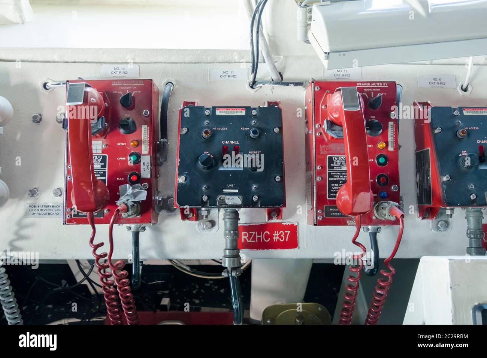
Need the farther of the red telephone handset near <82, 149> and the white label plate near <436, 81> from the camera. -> The white label plate is the farther one.
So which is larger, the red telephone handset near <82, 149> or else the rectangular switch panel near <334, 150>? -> Larger one: the rectangular switch panel.
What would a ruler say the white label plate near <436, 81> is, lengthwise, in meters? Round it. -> around 0.08 m
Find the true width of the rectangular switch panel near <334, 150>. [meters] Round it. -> Maybe 0.17 m.
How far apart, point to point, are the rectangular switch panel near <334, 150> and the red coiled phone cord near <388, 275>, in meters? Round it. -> Roughly 0.24 m.
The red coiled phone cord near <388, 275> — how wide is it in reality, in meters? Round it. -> The red coiled phone cord near <388, 275>: about 0.02 m.
